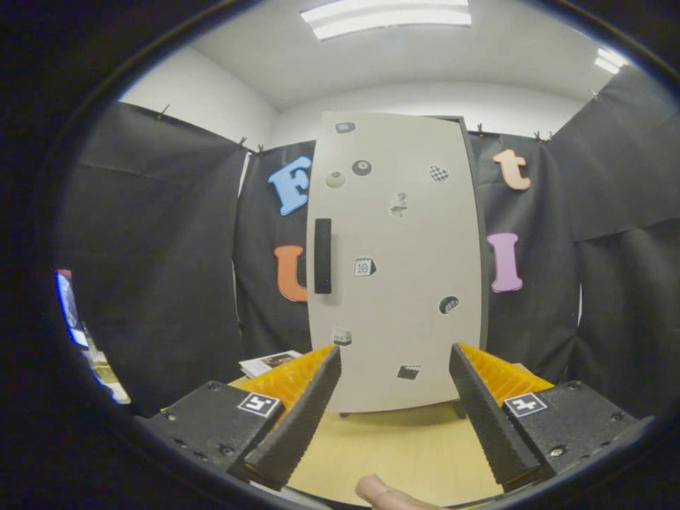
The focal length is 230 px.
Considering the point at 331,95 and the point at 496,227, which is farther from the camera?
the point at 331,95

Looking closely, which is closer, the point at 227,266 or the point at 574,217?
the point at 574,217

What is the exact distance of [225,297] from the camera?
1171 millimetres

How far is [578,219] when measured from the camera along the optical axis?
57.6 centimetres

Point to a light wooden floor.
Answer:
(391, 452)

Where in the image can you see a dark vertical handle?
(323, 256)

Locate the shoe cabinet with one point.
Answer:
(394, 261)

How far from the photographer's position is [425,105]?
142.6cm

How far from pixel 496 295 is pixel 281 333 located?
1118mm

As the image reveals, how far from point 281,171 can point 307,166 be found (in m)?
0.187

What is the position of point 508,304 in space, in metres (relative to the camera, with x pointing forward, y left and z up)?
(0.821, -0.763, -0.273)

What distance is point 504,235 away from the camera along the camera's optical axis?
0.850m

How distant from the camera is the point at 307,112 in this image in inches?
76.76

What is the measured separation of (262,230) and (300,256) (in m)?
0.337

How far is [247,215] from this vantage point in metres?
1.303

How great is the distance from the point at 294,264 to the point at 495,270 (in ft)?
3.224

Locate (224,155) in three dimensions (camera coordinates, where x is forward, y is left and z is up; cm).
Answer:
(119.3, 79.5, 71.3)

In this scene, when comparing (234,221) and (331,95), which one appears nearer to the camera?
(234,221)

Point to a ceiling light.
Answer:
(387, 16)

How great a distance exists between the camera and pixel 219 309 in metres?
1.120

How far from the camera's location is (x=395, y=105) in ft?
5.071
